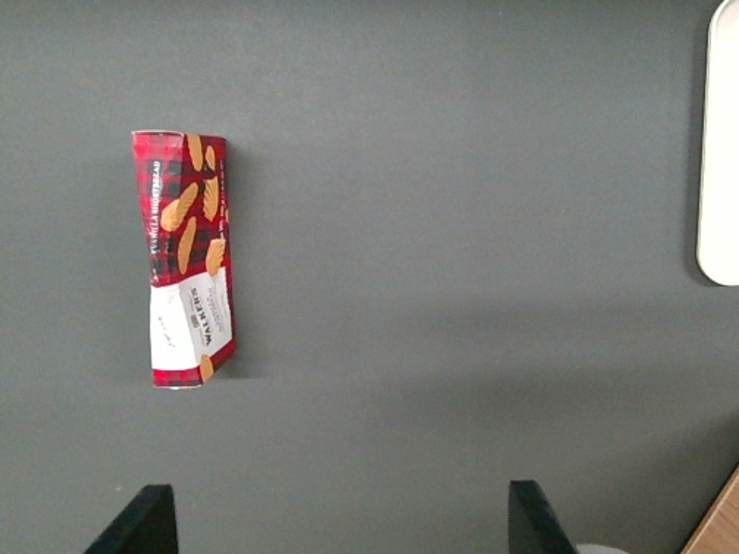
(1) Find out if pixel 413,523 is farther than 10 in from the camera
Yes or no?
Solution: Yes.
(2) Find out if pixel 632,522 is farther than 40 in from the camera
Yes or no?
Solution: No.
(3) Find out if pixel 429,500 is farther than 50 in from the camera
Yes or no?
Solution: No.
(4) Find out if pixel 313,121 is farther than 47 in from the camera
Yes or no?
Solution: No.
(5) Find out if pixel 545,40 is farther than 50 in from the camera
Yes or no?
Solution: No.
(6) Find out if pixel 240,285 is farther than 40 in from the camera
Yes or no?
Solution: No.
